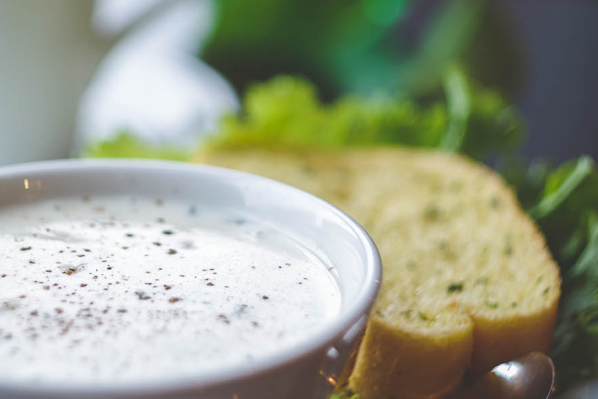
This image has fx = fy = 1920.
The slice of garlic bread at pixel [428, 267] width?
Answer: Something like 2.5 in.
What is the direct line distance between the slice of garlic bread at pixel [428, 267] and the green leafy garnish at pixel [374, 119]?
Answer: Just about 3.6 in.
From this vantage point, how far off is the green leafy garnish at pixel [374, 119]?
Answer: Looks like 21.6 in.
